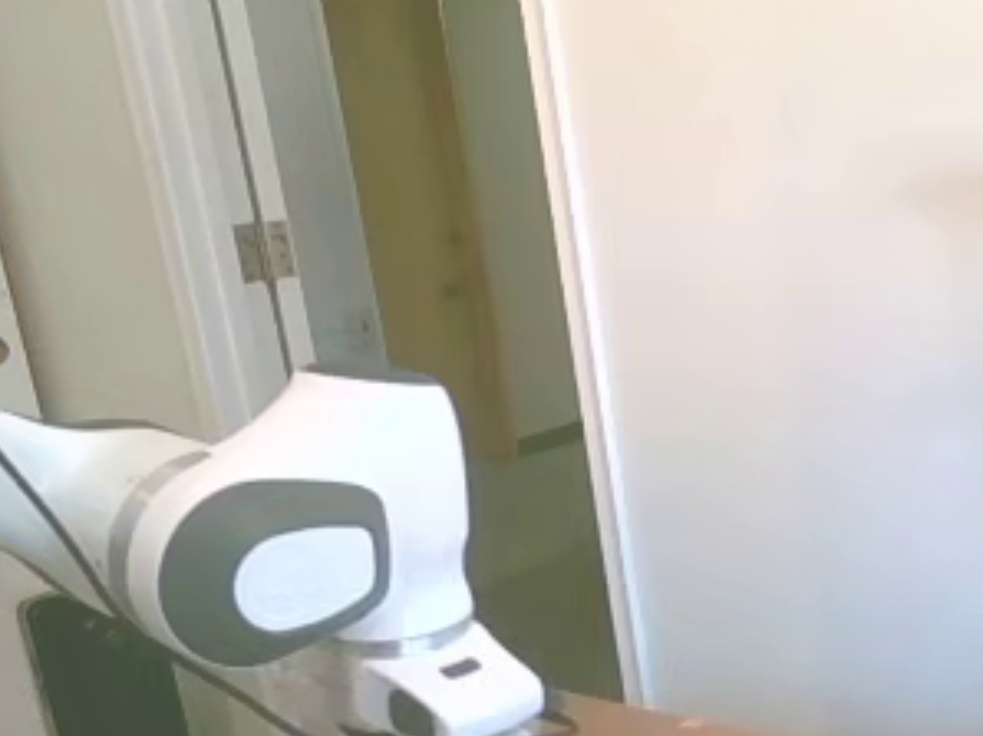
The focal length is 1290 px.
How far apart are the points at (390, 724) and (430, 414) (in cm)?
15.4
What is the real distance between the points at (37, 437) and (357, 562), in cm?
16.7
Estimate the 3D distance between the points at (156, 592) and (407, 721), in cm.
13.7
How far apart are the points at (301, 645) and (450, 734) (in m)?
0.082
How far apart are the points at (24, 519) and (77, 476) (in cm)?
3.1
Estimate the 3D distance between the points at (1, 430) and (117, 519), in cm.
7.0
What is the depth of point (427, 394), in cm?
62.7
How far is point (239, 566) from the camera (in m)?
0.553
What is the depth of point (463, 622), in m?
0.659
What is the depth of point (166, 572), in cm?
55.0
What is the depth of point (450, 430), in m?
0.637
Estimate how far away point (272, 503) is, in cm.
56.4
